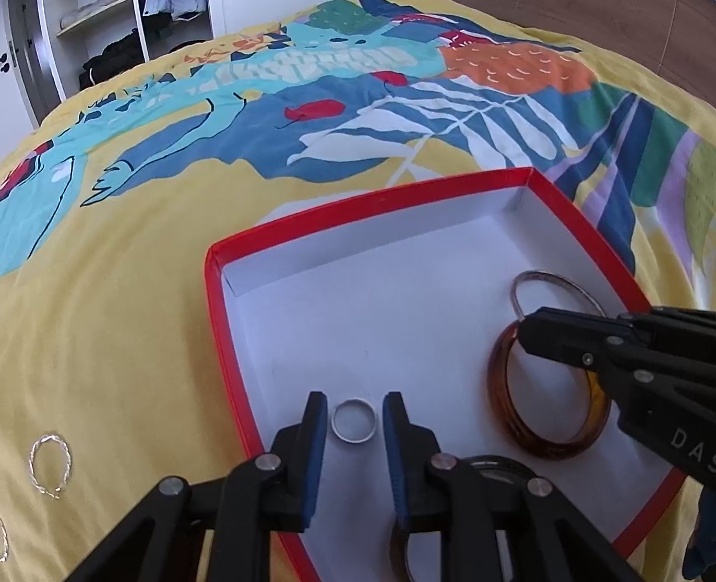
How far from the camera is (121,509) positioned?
92 mm

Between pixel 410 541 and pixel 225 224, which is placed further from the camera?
pixel 225 224

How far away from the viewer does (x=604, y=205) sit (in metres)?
0.205

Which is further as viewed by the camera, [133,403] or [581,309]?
[581,309]

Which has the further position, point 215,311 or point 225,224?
point 225,224

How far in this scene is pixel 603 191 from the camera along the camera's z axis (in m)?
0.218

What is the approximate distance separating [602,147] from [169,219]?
0.430 m

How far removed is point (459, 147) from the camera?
0.243 meters

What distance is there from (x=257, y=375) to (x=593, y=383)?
0.566 feet

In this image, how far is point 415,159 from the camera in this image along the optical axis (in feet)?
0.754

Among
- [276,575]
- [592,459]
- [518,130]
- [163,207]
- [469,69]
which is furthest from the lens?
[469,69]

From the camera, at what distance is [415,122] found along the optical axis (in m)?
0.260

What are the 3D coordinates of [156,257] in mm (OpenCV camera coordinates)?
(-126, -24, 172)

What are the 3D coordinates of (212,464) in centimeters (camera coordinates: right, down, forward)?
(-6.2, 7.2, 11.1)

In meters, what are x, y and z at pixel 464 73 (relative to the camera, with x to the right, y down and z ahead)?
(0.157, -0.327, 0.379)

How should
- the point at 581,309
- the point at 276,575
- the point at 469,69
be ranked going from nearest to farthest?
the point at 276,575
the point at 581,309
the point at 469,69

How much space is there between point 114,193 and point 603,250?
37.6cm

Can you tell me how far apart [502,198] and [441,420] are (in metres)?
0.146

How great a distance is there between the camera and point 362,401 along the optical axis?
13.1 centimetres

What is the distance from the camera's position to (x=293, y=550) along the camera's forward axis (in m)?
0.073

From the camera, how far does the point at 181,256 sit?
6.78 inches

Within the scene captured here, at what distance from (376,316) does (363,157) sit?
0.134 metres

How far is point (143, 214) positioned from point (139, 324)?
9.9cm
